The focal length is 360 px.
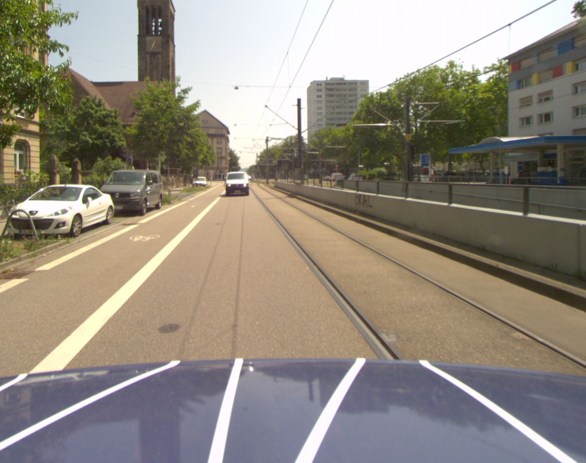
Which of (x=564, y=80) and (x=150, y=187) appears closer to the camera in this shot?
(x=150, y=187)

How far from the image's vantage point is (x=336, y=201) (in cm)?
1647

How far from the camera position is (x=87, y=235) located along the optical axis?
1006 centimetres

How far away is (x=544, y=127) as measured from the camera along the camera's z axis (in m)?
52.8

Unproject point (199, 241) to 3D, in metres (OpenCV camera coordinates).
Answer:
(-2.55, 0.27, 9.37)

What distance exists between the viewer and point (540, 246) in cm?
569

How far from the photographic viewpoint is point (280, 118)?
25656 millimetres

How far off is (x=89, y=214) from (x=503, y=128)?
7427 cm

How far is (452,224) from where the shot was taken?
780 centimetres

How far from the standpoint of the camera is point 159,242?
30.8ft

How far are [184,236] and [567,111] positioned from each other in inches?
2201

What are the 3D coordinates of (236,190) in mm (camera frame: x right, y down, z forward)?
(-4598, -3191, 27454)

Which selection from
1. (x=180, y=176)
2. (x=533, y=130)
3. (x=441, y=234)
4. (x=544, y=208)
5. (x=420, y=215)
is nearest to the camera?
(x=441, y=234)

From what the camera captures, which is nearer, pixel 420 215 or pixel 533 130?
pixel 420 215

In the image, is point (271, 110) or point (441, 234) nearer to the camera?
point (441, 234)

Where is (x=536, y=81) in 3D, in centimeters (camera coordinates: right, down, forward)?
(3295, -2107, 5302)

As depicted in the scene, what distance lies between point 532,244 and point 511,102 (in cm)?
6274

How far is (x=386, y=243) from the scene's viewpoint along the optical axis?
9168 mm

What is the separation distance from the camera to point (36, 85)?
17.7 ft

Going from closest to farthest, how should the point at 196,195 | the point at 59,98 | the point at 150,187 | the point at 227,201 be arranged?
the point at 59,98, the point at 150,187, the point at 227,201, the point at 196,195

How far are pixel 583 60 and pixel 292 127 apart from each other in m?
42.2

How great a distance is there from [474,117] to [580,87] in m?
17.1

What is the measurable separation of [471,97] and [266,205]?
5826 centimetres
